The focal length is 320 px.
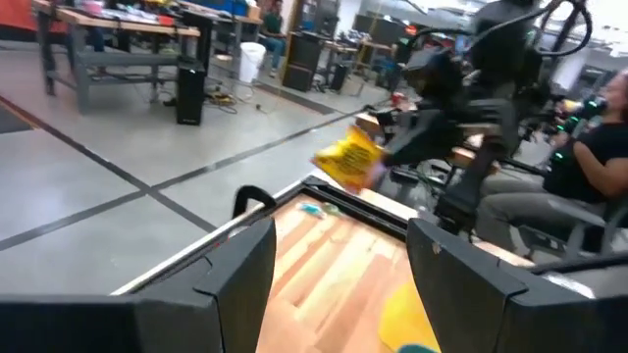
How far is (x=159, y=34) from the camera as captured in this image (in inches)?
139.71

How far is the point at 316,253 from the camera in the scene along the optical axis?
64.9cm

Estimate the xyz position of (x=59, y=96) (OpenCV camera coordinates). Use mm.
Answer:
(-2659, -857, 3257)

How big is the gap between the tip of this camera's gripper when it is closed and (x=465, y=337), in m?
0.047

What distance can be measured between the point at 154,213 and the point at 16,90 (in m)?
2.503

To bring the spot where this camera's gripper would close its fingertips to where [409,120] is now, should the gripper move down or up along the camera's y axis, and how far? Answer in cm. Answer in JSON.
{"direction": "up", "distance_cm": 8.9}

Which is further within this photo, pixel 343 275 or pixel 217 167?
pixel 217 167

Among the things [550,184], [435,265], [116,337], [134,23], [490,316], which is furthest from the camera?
[134,23]

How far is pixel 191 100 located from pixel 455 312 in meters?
3.640

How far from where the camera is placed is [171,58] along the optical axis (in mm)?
3596

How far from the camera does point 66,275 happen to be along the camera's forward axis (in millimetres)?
1455

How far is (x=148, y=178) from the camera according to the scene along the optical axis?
7.682 feet

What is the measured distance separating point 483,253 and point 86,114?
3796 millimetres

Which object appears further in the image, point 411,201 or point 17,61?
point 17,61

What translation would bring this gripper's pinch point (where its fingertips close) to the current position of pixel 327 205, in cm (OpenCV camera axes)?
(1.9, 4.9, 71.6)

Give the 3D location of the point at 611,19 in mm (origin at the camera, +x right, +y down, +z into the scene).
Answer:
(3658, -1981, 3905)

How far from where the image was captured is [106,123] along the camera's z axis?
2.987 meters

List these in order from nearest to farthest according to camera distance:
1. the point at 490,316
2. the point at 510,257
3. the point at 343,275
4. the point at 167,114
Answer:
the point at 490,316 → the point at 343,275 → the point at 510,257 → the point at 167,114

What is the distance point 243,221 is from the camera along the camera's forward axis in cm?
66.7

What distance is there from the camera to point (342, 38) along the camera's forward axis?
5329 millimetres

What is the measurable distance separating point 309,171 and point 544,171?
1.937 metres

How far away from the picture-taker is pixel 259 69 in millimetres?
5474

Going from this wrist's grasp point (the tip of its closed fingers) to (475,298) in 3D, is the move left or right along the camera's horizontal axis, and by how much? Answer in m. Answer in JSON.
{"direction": "right", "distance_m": 0.025}

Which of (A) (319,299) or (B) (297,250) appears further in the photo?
(B) (297,250)

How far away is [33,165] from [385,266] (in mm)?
2562

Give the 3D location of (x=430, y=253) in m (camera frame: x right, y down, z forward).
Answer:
(0.032, 0.021, 0.088)

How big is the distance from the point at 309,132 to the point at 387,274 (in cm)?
354.8
